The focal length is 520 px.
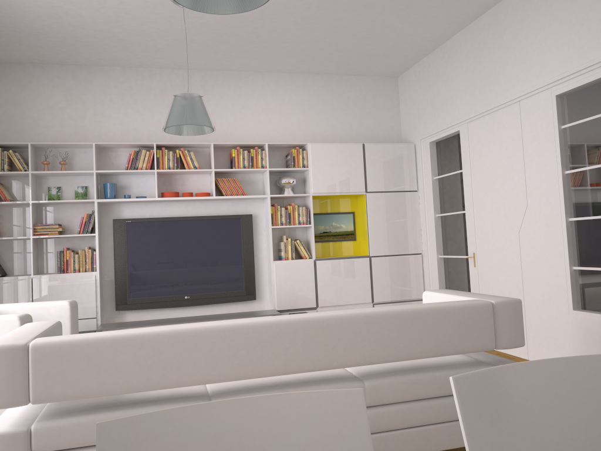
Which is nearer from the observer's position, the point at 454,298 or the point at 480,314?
the point at 480,314

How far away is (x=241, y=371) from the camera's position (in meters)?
2.40

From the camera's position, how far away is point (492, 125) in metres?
5.36

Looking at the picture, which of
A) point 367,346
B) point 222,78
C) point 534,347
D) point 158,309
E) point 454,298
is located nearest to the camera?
point 367,346

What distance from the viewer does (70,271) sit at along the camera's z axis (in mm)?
5819

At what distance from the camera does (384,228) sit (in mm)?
6755

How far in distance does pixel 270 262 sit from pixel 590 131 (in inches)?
145

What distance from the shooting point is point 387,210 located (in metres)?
6.78

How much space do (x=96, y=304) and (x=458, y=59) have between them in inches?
194

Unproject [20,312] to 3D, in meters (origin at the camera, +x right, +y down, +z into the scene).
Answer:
(-2.27, 0.80, 4.22)

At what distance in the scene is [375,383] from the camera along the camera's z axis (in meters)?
2.57

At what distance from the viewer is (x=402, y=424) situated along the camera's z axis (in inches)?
102

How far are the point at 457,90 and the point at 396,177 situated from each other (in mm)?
1395

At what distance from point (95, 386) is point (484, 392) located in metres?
1.77

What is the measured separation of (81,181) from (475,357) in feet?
16.1

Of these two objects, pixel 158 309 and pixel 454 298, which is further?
pixel 158 309

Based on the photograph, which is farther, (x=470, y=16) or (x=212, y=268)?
(x=212, y=268)

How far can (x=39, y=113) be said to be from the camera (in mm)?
6144

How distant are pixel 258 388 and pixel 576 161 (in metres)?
3.37

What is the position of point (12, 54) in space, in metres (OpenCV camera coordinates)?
(-3.24, -1.80, 5.85)

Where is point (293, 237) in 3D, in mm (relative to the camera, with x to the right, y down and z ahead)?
(-95, 297, 6743)

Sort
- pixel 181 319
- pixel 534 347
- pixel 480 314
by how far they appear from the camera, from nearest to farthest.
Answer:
1. pixel 480 314
2. pixel 534 347
3. pixel 181 319

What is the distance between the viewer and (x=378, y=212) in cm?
675
